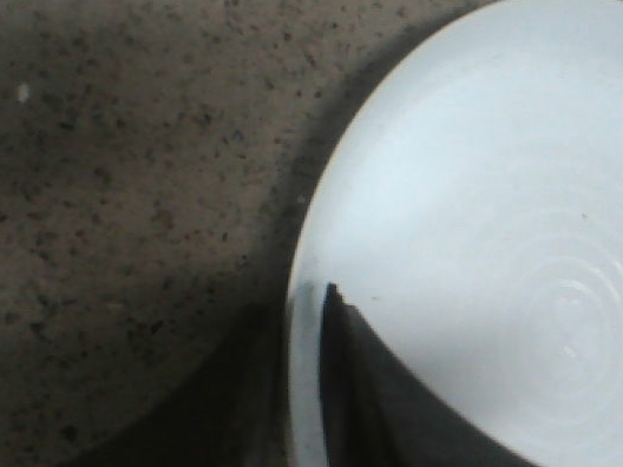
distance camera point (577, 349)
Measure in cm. 16.5
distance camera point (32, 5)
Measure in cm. 12.0
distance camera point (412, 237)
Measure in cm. 14.8
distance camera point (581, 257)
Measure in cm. 16.7
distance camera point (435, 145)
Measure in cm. 15.0
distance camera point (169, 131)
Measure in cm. 12.9
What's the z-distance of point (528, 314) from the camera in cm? 16.0
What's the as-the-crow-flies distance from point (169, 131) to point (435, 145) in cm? 6.8
